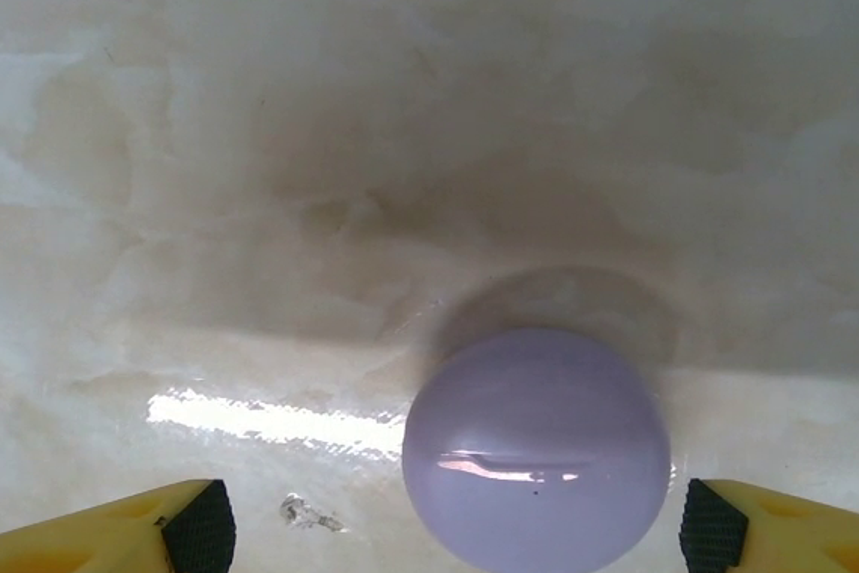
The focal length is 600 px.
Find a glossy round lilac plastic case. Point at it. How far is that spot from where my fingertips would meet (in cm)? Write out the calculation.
Where the fingertips would meet: pixel (459, 509), depth ≈ 9.3 cm
Glossy round lilac plastic case: pixel (537, 445), depth ≈ 10.2 cm
Ahead = object depth - fingertip depth = 10.2 - 9.3 = 0.9 cm
Right of the fingertips ≈ 1.3 cm
Down from the fingertips ≈ -0.8 cm
Distance = √(ahead² + right² + down²) = √(0.9² + 1.3² + (-0.8)²) = 1.8 cm
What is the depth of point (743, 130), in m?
0.103
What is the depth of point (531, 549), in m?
0.107
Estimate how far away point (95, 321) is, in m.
0.123
